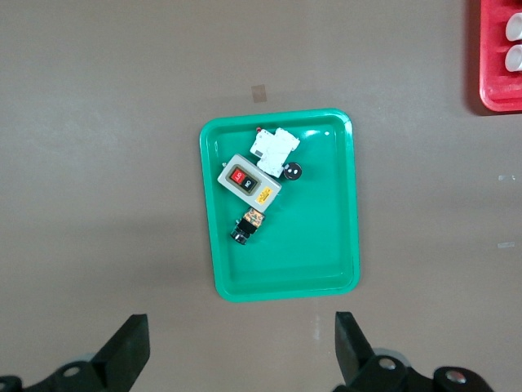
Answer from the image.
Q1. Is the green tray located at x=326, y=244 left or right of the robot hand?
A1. right

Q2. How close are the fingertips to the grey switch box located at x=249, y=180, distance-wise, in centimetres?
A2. 37.7

